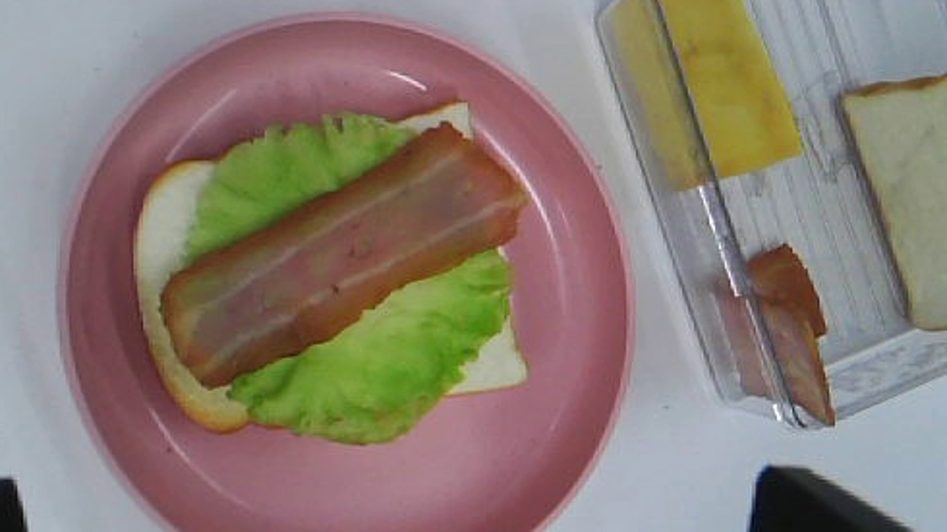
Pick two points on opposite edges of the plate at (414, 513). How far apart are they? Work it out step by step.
Real size ~ 20.5 cm
Opposite edges: (62, 304), (631, 304)
Apparent size = 631 - 62 = 569 px
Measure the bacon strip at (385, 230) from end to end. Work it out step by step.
Real size ~ 13.2 cm
Opposite edges: (174, 349), (500, 167)
Apparent size = sqrt((500 - 174)**2 + (349 - 167)**2) = 373 px
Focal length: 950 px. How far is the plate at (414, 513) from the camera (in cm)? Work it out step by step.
Distance = focal length * real size / apparent size = 950 * 20.5 / 569 = 34.2 cm
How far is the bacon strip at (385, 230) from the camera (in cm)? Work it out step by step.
Distance = focal length * real size / apparent size = 950 * 13.2 / 373 = 33.6 cm
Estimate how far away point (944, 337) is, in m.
0.404
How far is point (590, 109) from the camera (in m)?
0.397
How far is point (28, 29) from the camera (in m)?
0.343
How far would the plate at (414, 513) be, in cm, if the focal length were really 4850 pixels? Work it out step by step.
Distance = focal length * real size / apparent size = 4850 * 20.5 / 569 = 174.7 cm
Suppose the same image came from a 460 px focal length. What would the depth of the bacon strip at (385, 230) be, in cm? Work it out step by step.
Distance = focal length * real size / apparent size = 460 * 13.2 / 373 = 16.3 cm
